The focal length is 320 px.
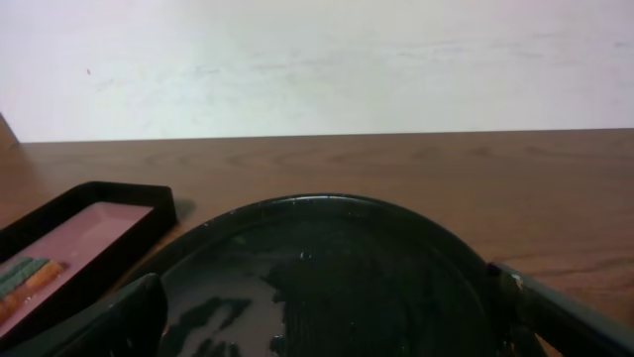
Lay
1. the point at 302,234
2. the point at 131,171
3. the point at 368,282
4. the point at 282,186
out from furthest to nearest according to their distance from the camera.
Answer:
the point at 131,171, the point at 282,186, the point at 302,234, the point at 368,282

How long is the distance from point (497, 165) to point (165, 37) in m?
0.619

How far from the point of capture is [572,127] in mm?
512

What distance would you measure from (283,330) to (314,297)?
0.131ft

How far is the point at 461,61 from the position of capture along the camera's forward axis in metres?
0.506

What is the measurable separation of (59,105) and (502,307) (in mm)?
975

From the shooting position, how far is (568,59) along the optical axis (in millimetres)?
468

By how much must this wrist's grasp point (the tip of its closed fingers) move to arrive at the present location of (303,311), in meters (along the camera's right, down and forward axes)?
(-0.009, 0.084, 0.188)

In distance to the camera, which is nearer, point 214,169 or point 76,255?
point 76,255

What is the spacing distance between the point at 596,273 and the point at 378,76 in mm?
396

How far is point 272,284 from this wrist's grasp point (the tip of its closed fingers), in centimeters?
23.5

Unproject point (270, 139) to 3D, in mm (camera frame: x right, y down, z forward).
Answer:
(-86, -75, 642)

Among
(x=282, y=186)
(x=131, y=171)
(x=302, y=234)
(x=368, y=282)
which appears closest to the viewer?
(x=368, y=282)

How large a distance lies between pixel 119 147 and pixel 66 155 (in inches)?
4.86

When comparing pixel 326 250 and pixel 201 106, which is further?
pixel 201 106

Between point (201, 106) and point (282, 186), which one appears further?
point (201, 106)

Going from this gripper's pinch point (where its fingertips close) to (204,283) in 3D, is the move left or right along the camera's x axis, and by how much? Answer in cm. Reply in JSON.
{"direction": "left", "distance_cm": 11.2}

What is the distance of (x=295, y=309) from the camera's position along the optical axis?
28.6 centimetres

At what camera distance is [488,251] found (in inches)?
12.47

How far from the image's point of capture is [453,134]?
554 mm

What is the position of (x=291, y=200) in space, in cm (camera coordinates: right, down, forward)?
(-2.9, 3.0, 41.3)

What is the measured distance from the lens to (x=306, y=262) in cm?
33.5

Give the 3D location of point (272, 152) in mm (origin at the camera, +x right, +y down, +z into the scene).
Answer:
(-75, -46, 588)

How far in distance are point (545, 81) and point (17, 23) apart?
1.022 m

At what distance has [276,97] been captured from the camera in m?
0.615

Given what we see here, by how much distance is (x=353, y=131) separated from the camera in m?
0.611

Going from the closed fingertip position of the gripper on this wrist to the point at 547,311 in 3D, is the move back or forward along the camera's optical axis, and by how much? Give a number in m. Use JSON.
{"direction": "back", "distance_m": 0.026}
